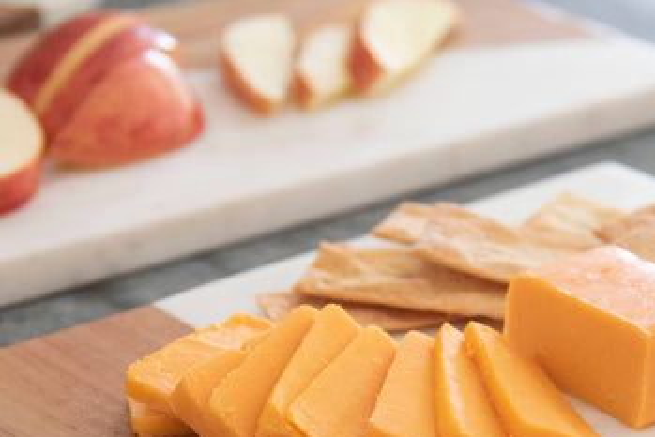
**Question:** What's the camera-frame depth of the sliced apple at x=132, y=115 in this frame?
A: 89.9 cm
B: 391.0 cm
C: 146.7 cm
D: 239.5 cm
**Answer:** A

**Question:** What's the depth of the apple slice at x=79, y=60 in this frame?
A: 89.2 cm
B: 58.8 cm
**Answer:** A

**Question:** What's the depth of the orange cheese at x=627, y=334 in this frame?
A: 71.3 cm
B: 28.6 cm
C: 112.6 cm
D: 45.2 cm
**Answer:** A

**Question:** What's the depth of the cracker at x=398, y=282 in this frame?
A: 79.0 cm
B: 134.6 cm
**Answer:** A

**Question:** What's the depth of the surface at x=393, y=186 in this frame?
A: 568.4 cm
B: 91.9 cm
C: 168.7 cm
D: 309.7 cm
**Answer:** B

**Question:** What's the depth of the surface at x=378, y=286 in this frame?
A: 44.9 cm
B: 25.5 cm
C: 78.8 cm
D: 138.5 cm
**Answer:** C

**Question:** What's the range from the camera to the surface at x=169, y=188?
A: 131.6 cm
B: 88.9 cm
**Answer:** B

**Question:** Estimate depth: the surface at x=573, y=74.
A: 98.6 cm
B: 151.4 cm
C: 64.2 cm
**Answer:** A

